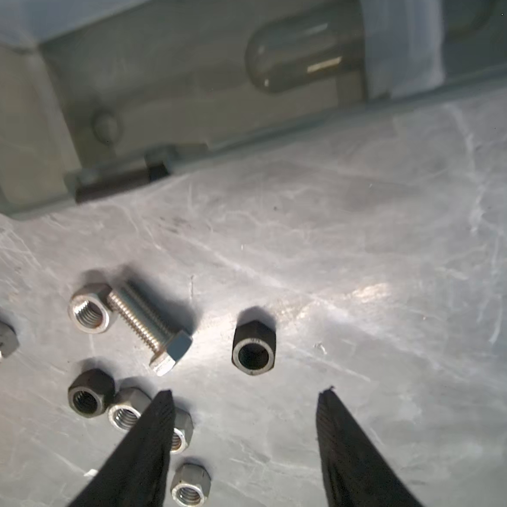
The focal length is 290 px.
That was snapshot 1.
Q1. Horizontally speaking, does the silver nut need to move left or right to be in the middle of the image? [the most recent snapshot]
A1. Right.

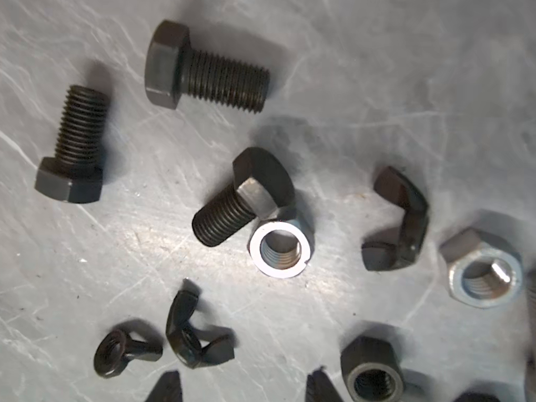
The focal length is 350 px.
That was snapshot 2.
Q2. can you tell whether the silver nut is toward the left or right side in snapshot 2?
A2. Right.

